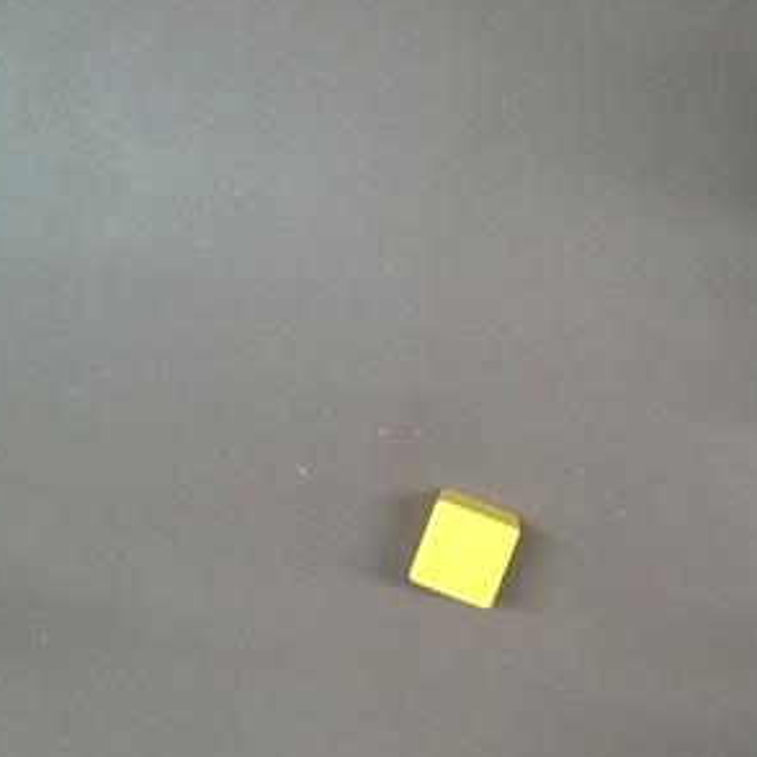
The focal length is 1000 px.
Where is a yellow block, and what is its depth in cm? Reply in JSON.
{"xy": [469, 536], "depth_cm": 55.5}
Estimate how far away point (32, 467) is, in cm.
59.7
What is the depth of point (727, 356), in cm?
59.0
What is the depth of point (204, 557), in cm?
60.6
